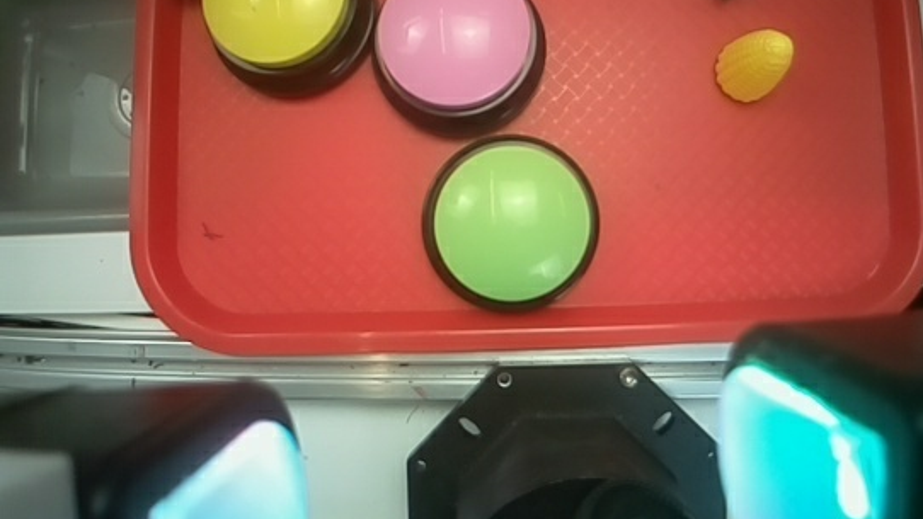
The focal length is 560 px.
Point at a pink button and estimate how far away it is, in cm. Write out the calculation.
Pixel: (455, 39)
Opposite edges: (377, 34), (533, 34)
Size in pixels = 533 - 377 = 156 px
Actual size ≈ 7.9 cm
Depth = focal length × actual size / size in pixels = 560 × 7.9 / 156 = 28.4 cm
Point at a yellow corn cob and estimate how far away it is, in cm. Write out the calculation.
Pixel: (755, 62)
Opposite edges: (724, 92), (782, 34)
Size in pixels = √((782 - 724)² + (92 - 34)²) = 82 px
Actual size ≈ 4.1 cm
Depth = focal length × actual size / size in pixels = 560 × 4.1 / 82 = 28.0 cm
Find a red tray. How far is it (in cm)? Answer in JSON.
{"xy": [785, 206], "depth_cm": 30.7}
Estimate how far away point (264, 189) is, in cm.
31.0
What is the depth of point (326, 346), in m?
0.293
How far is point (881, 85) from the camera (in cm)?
31.2
